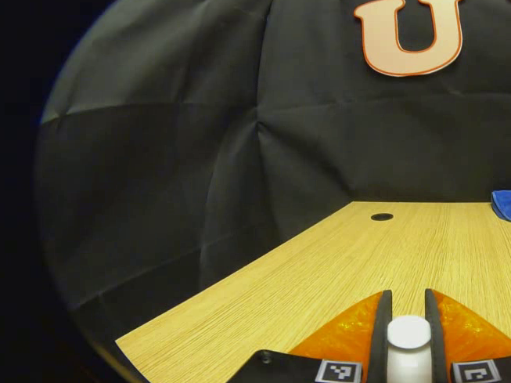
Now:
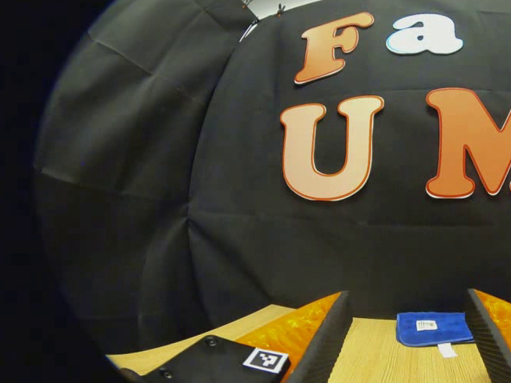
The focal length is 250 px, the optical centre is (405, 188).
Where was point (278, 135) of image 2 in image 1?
[353, 28]
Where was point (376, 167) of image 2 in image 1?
[467, 42]
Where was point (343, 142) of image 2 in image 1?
[430, 24]
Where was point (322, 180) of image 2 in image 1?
[411, 57]
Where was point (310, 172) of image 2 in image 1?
[396, 52]
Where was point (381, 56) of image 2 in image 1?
out of view
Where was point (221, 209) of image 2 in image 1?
[296, 104]
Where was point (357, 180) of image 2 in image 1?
[449, 52]
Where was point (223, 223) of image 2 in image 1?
[299, 118]
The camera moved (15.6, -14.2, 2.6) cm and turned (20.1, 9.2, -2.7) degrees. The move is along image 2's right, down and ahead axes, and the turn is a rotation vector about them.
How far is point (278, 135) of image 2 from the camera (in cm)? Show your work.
Match in image 1: (353, 28)
Lens distortion: too large to triangulate
Depth: about 67.0 cm
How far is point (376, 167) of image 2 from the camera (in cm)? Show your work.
Match in image 1: (467, 42)
Lens distortion: too large to triangulate
Depth: about 66.1 cm
